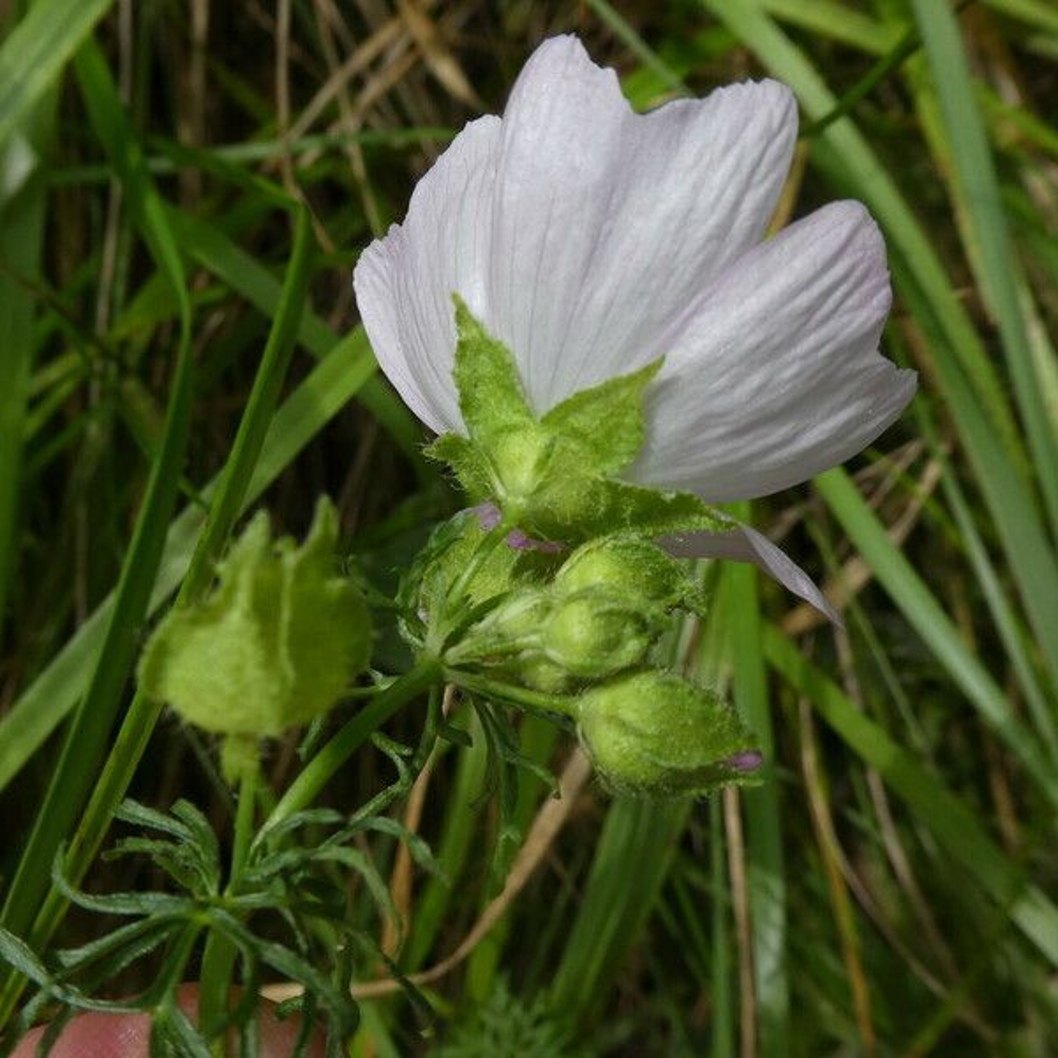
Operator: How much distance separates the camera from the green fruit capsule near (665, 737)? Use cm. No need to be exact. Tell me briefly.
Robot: 14 cm or so.
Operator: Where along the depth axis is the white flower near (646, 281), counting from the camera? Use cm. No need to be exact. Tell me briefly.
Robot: Maybe 15 cm.
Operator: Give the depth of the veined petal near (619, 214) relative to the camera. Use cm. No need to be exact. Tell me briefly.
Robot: Depth: 15 cm.
